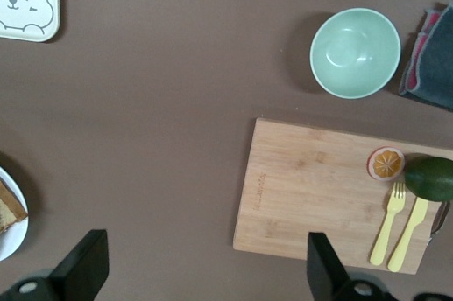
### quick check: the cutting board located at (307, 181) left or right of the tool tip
right

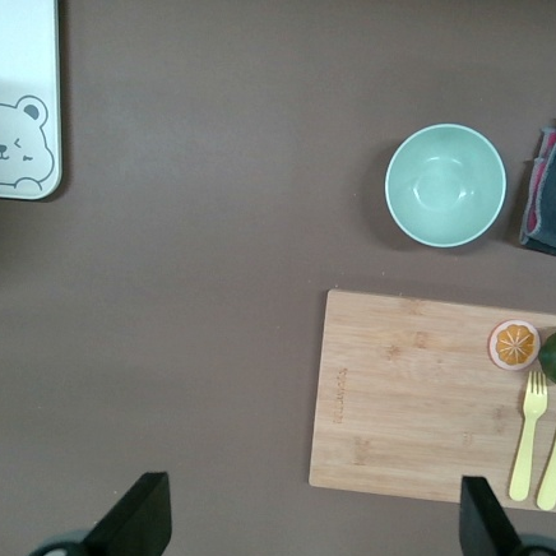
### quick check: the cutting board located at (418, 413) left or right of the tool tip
right

